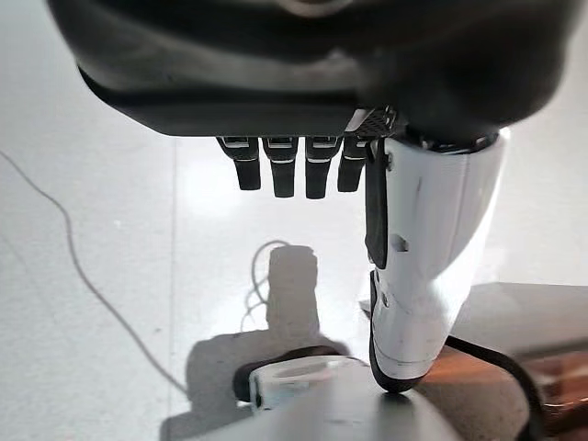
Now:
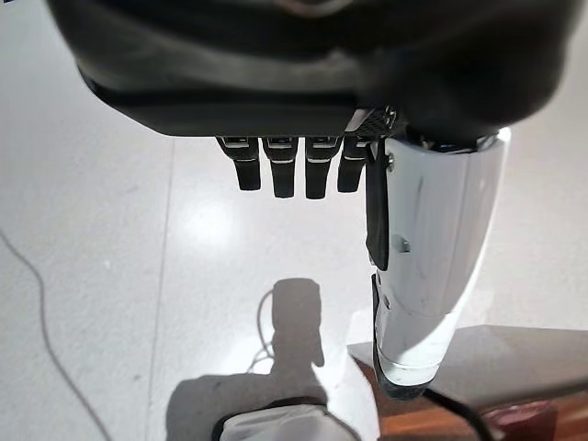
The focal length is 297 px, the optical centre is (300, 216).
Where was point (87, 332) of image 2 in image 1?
[105, 289]
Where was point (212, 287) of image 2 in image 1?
[225, 246]
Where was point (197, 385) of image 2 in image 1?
[216, 338]
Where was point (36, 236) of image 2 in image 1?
[43, 196]
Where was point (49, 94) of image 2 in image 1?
[39, 44]
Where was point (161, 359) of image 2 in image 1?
[179, 315]
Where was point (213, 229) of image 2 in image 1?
[223, 188]
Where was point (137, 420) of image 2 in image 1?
[160, 370]
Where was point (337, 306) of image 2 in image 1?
[350, 264]
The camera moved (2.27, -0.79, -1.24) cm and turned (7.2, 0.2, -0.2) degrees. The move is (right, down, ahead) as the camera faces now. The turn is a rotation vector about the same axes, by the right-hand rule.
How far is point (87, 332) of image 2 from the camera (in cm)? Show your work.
Match in image 1: (105, 289)
Lens distortion: small
Corrected for the turn = (105, 289) rotated by (-7.2, -0.2, 0.2) degrees = (95, 330)
Disparity in x = 95 - 87 = 8 px, too small to triangulate
Estimated depth ≈ 53.7 cm
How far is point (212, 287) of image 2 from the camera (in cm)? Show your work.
Match in image 1: (225, 246)
Lens distortion: small
Corrected for the turn = (225, 246) rotated by (-7.2, -0.2, 0.2) degrees = (222, 284)
Disparity in x = 222 - 212 = 10 px
Pixels from centre = 222 - 300 = -78 px
Depth = (focal length · move right - pixels from centre · move ahead) / disparity = (297 · 2.27 - (-78) · (-1.24)) / 10 = (674.19 - 96.72) / 10 = 577.47 / 10 = 57.7 cm
